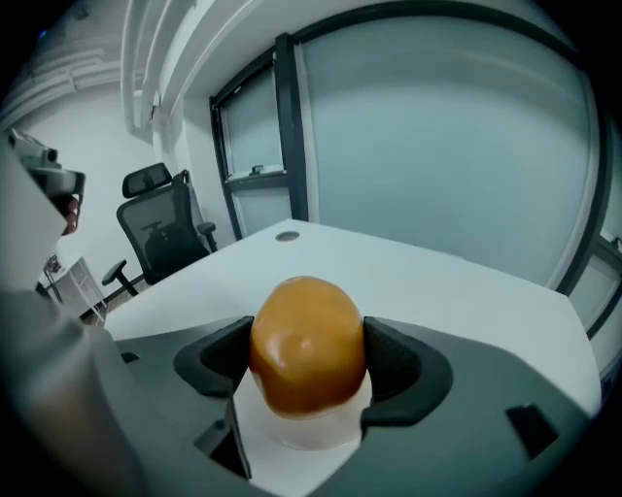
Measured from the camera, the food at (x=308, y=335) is 6.3 cm away.
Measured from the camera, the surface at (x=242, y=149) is 107.5 cm away.
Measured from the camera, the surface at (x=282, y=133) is 71.3 cm away.
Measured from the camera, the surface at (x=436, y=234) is 60.8 cm away.
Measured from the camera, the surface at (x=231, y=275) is 28.3 cm away.
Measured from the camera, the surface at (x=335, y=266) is 28.9 cm away.
